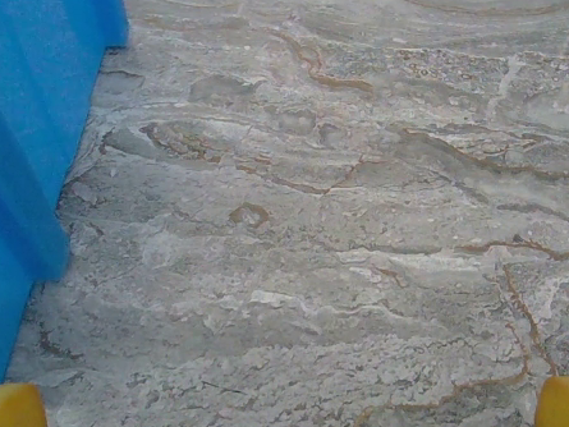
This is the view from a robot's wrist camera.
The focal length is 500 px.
Q1. So how far is the spot at [533, 177] from the spot at [178, 255] in metres?
A1. 0.149 metres

Q2. Is the spot at [533, 177] located more distant from the camera compared to the spot at [137, 389]? (Y/N)
A2. Y

Q3. How far do you reckon the spot at [196, 357] is from the spot at [51, 157] in metres?
A3. 0.091 metres

Q4. Seen from the camera, which is farther off, the spot at [414, 334] or the spot at [293, 141]?
A4. The spot at [293, 141]

Q5. Could you work out the distance between the spot at [414, 334] and the spot at [293, 141] in metres?
A5. 0.098 metres

Q6. Tell me the distance between the camera and the spot at [196, 357]. In metres, please.
A6. 0.159 metres

Q7. What is the depth value of the spot at [51, 157] in metres?
A7. 0.184 metres

